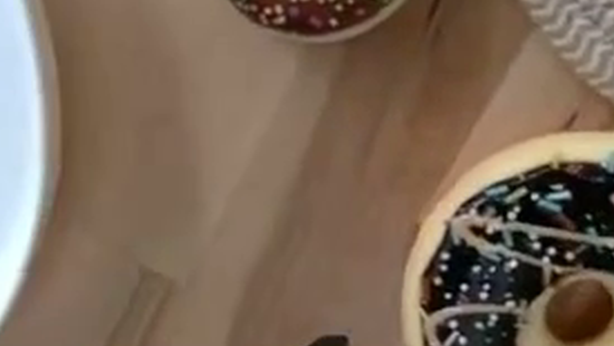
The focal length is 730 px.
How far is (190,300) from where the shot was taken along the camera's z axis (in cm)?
19.2

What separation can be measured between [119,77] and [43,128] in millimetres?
22

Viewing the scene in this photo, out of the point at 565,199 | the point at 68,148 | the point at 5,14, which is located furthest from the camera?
the point at 68,148

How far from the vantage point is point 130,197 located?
0.190 m

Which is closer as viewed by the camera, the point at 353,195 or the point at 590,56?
the point at 590,56

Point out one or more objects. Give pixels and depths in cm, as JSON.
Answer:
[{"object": "chocolate-iced donut", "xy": [588, 315], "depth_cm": 16.0}]

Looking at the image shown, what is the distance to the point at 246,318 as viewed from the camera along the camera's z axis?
0.190 m

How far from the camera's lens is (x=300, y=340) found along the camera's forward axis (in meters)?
0.188

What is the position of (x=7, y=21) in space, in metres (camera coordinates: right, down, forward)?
(-0.062, -0.031, 0.169)

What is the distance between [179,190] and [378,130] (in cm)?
5.2

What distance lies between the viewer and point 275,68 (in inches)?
7.01

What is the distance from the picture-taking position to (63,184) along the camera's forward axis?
0.193 metres

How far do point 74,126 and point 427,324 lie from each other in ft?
0.326

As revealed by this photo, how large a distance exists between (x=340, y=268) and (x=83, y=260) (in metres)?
0.066

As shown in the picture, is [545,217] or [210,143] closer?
[545,217]

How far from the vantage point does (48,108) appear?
0.578 ft

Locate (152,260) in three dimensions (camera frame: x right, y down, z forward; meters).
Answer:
(-0.038, 0.023, 0.192)

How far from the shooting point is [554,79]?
165mm
